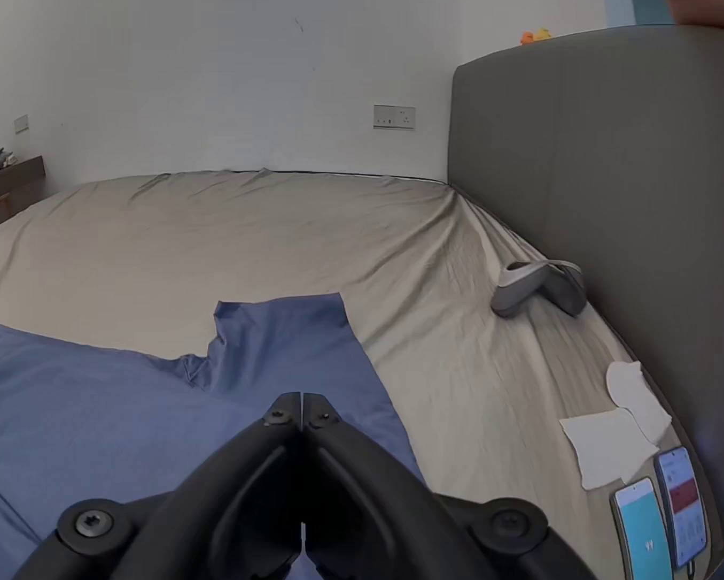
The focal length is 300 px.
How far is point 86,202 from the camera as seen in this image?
2.696ft

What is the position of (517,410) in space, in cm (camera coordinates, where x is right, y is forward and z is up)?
(17.6, 29.9, -13.2)

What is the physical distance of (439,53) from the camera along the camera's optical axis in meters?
0.982

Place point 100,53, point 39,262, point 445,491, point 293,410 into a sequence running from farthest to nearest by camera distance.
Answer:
1. point 100,53
2. point 39,262
3. point 445,491
4. point 293,410

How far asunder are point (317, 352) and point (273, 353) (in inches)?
2.03

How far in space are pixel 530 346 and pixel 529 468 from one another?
0.184 m

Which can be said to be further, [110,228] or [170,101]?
[170,101]

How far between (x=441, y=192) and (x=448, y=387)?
2.871ft

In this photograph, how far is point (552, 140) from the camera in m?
0.522

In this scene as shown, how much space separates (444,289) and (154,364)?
0.440m

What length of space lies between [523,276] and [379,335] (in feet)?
0.748

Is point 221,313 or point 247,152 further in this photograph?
point 247,152

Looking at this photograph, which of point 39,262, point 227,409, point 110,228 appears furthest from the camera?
point 110,228

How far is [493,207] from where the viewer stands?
827 mm

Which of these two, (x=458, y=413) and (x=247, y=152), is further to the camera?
(x=247, y=152)

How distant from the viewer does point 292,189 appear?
95.6cm

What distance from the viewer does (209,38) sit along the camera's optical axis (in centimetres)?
85.4

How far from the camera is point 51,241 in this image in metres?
0.533

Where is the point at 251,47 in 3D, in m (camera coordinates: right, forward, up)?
(-0.405, 0.911, 0.986)

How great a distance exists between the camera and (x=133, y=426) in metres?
0.216

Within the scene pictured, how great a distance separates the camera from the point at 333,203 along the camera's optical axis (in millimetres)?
846

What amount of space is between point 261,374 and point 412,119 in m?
1.194

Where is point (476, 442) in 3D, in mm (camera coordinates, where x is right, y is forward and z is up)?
(118, 267, -148)
